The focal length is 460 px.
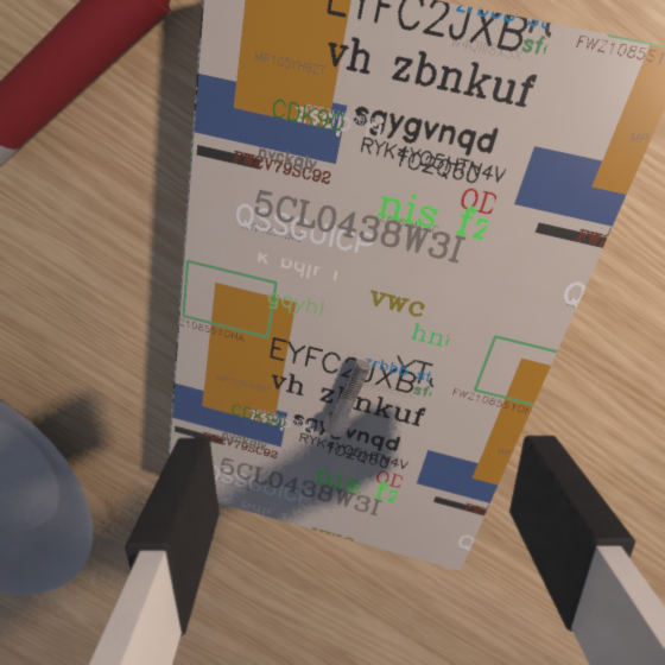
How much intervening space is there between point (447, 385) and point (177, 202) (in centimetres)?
13.0

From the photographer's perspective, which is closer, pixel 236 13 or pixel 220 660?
pixel 236 13

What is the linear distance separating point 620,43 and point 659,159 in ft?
0.17

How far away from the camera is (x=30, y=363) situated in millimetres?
230

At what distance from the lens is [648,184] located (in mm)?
159

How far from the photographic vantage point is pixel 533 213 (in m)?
0.14

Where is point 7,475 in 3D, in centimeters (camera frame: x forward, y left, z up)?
(25.6, 18.2, -8.0)

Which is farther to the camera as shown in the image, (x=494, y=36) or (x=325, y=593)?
(x=325, y=593)

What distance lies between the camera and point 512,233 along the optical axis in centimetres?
14.2

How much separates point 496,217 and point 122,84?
147 mm

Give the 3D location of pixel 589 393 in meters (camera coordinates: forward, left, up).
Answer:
(0.190, -0.107, -0.026)

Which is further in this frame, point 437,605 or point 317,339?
point 437,605

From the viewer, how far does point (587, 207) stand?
13.6 cm

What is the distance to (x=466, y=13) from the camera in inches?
4.86

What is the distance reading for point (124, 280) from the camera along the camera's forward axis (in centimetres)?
20.4

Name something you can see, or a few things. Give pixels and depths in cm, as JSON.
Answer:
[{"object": "bolt", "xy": [346, 400], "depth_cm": 16.4}, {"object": "marker", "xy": [69, 63], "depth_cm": 15.8}, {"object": "book", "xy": [392, 249], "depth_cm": 15.0}]

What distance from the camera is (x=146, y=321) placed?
0.21 meters

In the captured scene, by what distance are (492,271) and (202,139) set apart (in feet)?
0.34
